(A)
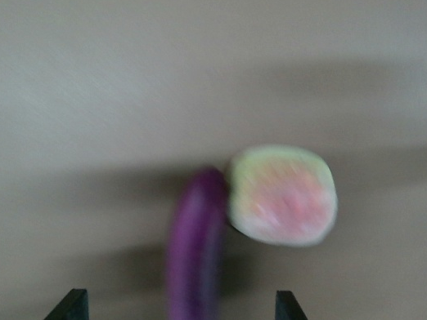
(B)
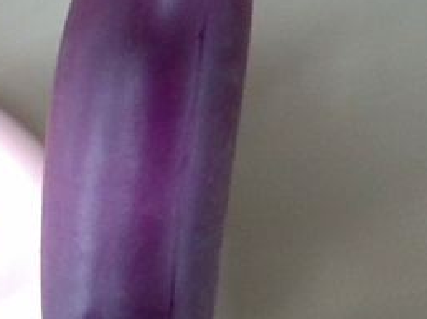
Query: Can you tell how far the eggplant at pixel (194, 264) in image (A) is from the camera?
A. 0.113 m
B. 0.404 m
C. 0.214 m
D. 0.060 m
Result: C
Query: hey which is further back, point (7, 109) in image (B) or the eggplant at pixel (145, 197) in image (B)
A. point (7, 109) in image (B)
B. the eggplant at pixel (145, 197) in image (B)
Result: A
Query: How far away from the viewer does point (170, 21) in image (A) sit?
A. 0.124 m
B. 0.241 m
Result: B
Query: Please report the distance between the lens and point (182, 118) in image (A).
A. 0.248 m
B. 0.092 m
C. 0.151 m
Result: A
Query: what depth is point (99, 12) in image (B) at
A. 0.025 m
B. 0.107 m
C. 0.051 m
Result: B
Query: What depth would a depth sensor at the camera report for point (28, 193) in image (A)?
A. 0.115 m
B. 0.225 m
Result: B
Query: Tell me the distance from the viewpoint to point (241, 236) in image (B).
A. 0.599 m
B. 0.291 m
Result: B
